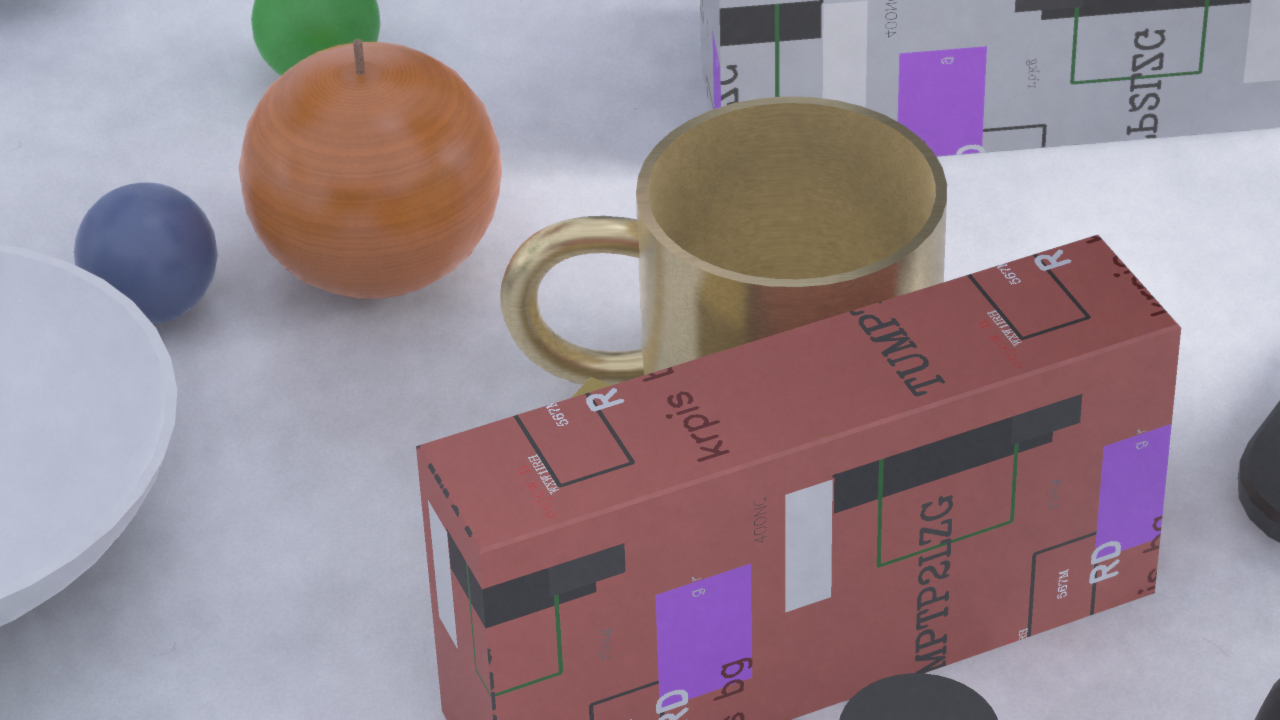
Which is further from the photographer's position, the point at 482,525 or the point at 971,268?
the point at 971,268

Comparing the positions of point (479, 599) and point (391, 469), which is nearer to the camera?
point (479, 599)

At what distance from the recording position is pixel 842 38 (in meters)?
0.957

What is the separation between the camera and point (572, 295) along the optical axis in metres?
0.945

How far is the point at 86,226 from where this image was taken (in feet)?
3.026

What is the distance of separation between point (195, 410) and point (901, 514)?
22.3cm

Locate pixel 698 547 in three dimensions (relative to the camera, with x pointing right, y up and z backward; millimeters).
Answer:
(13, -43, -766)

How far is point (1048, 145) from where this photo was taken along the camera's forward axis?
0.990m

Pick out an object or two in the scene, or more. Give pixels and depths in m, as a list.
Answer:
- ball (149, 248): 0.914 m

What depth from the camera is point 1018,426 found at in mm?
787

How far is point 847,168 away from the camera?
0.889 meters

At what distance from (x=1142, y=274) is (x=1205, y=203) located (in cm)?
3.9

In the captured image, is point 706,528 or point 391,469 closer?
point 706,528

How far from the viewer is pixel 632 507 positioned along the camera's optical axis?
2.457 feet

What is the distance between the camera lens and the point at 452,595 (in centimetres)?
77.5

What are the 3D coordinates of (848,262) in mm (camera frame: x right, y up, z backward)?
(57, 27, -910)

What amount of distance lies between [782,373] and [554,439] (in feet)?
0.187

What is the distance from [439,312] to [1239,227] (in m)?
0.231
